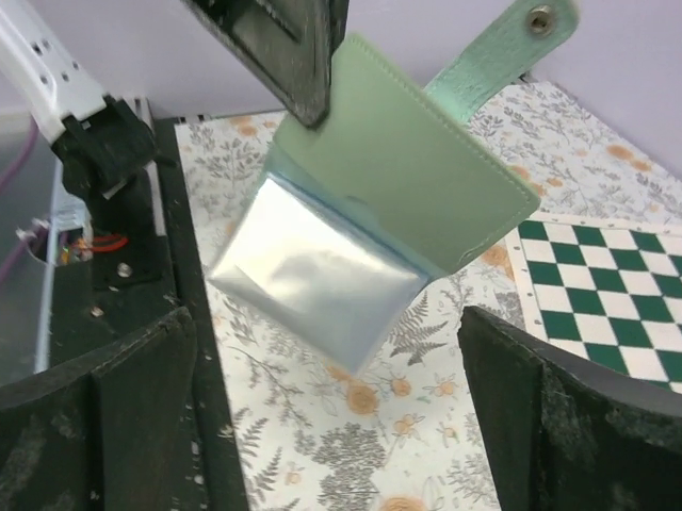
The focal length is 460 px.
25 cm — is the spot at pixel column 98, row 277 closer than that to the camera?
no
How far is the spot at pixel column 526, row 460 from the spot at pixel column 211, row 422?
~34.8 cm
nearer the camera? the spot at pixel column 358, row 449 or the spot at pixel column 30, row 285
the spot at pixel column 358, row 449
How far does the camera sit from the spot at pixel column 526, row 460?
~9.9 cm
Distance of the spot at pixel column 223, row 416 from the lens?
~40.0 cm
